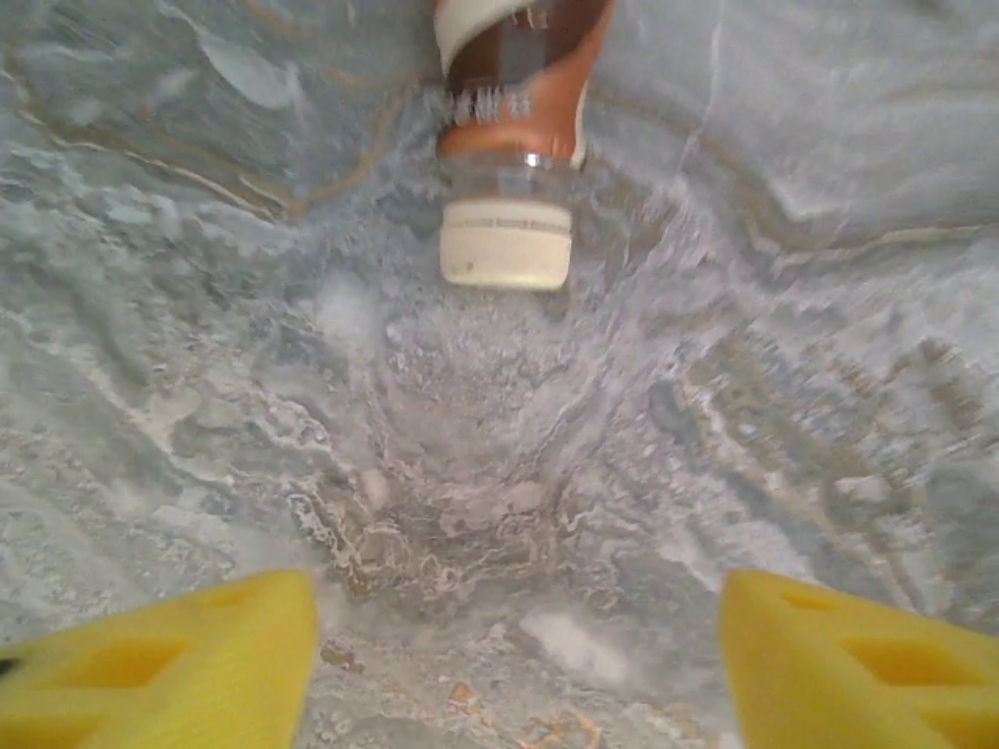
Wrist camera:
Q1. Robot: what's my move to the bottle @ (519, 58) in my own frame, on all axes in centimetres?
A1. 0.0 right, 7.7 up and 8.3 forward

